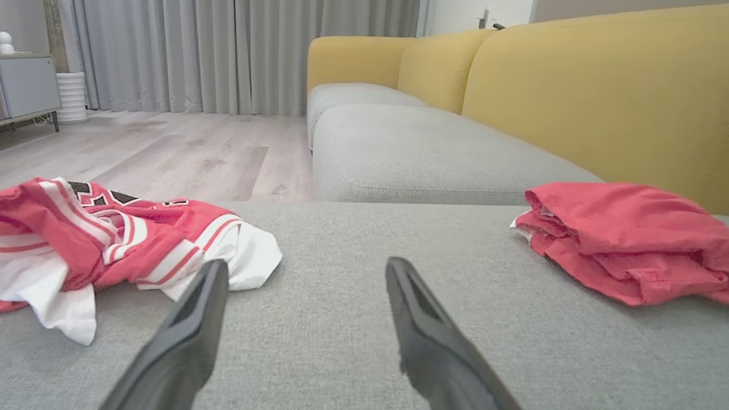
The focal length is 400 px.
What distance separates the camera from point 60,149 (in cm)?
205.5

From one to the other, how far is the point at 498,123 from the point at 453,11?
1.717 meters

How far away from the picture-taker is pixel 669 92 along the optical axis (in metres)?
0.817

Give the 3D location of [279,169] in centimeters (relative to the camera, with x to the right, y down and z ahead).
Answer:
(-43.6, -18.4, 200.7)

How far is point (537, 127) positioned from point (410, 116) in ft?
1.183

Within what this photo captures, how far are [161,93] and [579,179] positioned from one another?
142.95 inches

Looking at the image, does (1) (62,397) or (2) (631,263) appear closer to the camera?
(1) (62,397)

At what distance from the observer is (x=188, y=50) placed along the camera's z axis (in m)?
3.430

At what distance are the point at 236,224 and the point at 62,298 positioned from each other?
14.2cm

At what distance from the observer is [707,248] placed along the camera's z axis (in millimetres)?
313

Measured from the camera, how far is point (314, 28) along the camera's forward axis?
140.16 inches

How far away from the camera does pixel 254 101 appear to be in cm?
366.0

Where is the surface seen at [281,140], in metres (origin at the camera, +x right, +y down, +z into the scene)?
(-0.559, -0.438, 2.660)

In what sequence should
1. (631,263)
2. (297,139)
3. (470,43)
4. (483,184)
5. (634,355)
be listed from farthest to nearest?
(297,139), (470,43), (483,184), (631,263), (634,355)

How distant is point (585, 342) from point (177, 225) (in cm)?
32.3

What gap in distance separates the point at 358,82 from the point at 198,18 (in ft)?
5.271

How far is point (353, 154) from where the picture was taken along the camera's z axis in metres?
0.874

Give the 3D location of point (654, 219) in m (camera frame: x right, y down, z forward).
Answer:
(0.241, 0.013, 0.362)

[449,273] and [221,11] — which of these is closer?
[449,273]

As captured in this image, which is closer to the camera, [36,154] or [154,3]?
[36,154]

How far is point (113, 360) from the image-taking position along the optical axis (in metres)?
0.211

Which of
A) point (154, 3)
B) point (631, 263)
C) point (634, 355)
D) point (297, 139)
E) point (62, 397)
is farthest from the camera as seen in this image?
point (154, 3)

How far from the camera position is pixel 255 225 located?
0.406 metres
